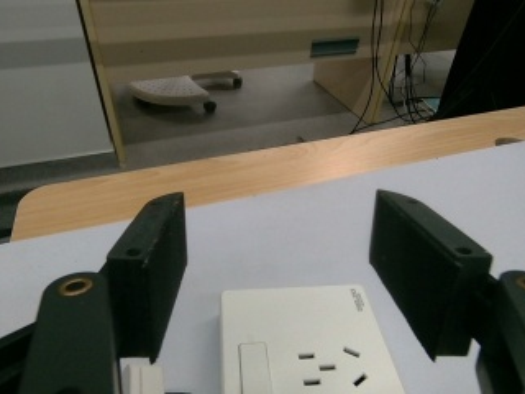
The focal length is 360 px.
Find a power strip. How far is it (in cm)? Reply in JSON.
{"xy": [302, 340], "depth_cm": 18.5}
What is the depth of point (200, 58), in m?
1.300
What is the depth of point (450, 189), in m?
0.329
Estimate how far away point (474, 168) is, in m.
0.356
